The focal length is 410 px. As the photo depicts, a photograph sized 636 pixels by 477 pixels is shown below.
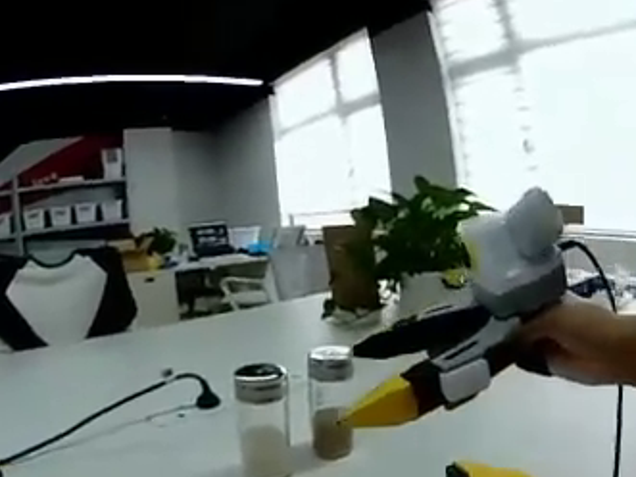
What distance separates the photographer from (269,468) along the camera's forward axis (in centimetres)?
36.3

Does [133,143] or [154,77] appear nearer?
[154,77]

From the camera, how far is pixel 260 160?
4.793 m

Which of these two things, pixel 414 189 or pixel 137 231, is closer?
pixel 414 189

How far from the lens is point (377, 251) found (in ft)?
3.598

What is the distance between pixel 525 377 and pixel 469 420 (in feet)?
0.622

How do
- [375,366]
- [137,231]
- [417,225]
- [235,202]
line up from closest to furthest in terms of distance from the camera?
[375,366], [417,225], [137,231], [235,202]

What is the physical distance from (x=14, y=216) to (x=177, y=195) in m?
2.195

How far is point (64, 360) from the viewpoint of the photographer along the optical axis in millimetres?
759

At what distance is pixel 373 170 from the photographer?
3.406 meters

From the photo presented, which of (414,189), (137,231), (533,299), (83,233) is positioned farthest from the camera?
(137,231)

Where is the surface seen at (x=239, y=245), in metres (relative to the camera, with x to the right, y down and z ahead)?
(-0.718, 0.059, 3.646)

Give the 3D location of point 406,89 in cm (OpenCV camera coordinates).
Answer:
(71.9, -114.6, 293.4)

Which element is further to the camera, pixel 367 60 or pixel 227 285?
pixel 367 60

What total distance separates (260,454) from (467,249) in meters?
0.279

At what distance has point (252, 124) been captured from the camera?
4861 mm

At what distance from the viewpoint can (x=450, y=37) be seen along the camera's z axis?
2.588 meters

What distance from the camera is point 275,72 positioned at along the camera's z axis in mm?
4239

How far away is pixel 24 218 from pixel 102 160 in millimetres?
1267

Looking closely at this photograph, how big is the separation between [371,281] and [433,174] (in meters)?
1.918

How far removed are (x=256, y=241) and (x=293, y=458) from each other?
3.420 m

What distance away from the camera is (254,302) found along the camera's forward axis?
2.562 m

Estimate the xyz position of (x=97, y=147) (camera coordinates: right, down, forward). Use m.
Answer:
(-2.834, -1.302, 4.674)
